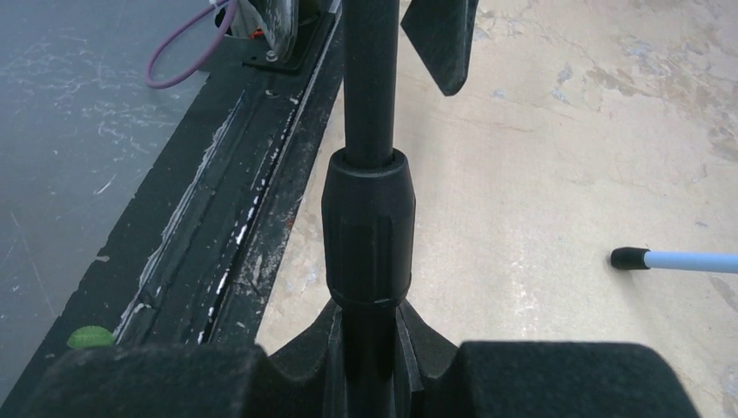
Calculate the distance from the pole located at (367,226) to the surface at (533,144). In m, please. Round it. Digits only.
0.36
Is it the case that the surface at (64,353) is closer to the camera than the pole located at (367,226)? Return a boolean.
False
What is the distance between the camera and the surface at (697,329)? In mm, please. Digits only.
297
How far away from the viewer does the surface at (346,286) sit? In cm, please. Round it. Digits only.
10
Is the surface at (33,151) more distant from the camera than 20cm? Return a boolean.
True
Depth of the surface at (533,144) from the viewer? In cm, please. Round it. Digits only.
39
